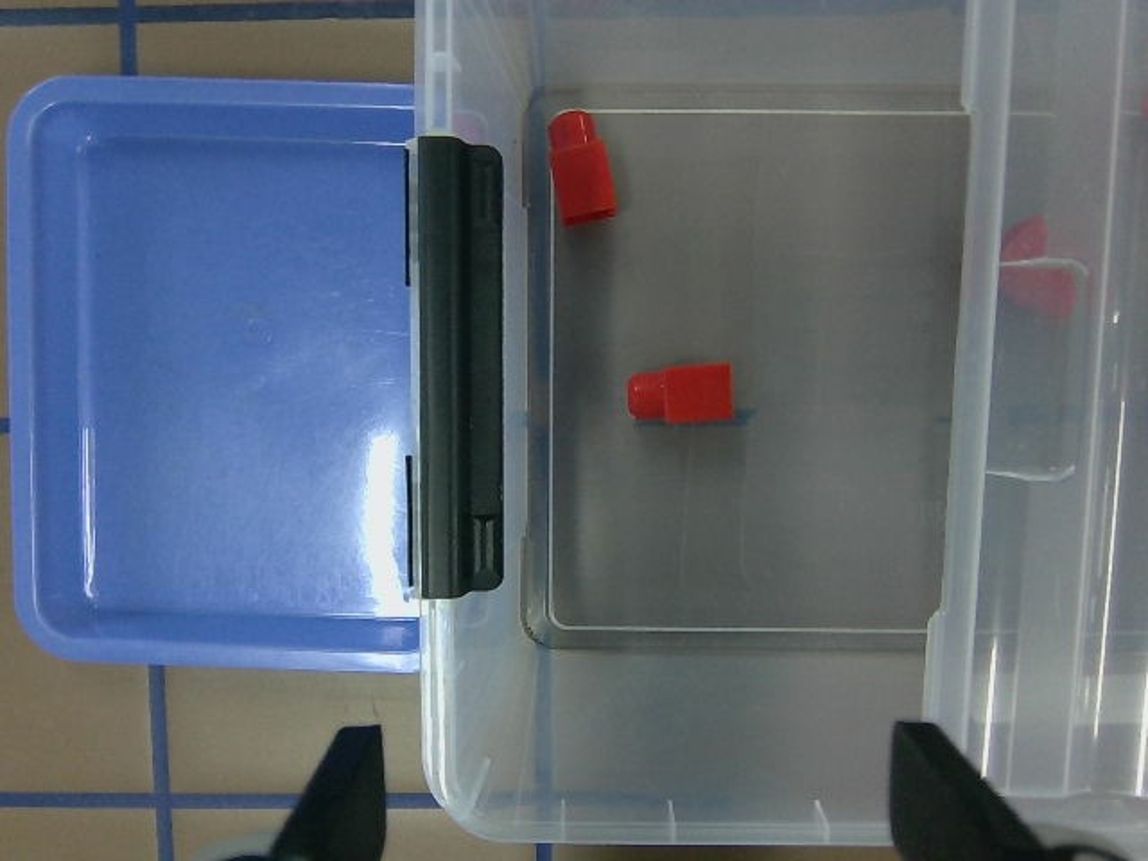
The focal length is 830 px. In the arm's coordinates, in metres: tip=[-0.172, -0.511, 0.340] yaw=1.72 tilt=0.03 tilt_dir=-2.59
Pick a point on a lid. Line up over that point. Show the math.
Lid: at (208, 296)
Going straight down, the gripper lands at: (607, 487)
Offset right in the image ≈ -0.235 m
Offset up in the image ≈ 0.116 m
Image right, in the arm's axes = (cos(yaw), sin(yaw)) = (cos(1.72), sin(1.72)) = (-0.149, 0.989)
Image up, in the arm's axes = (-sin(yaw), cos(yaw)) = (-0.989, -0.149)
Move = offset right * image right + offset up * image up = -0.235 * (-0.149, 0.989) + 0.116 * (-0.989, -0.149) = (-0.080, -0.250) m
Target = tip + move = (-0.172, -0.511) + (-0.080, -0.250) = (-0.252, -0.761) m
Length of the move = sqrt((-0.080)^2 + (-0.250)^2) = 0.262 m
Already lined up (within 0.02 m)? 0.262 >= 0.02, so no
